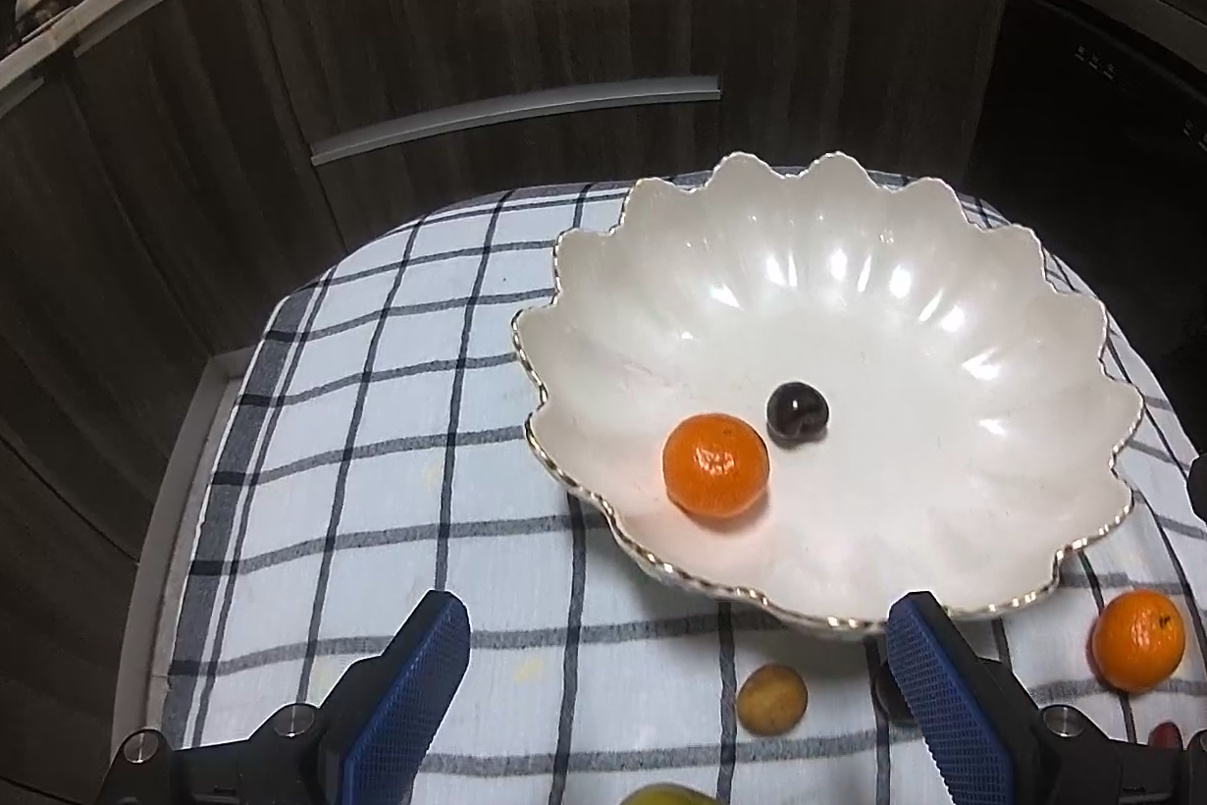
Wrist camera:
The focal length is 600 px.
The vertical direction in the picture that takes the mandarin to the scalloped white bowl at [931, 317] is up.
from the camera's view, the mandarin is, relative to the scalloped white bowl at [931, 317], on the left.
Measured against the dark cherry, the checked cloth at [371, 407] falls to the left in the image.
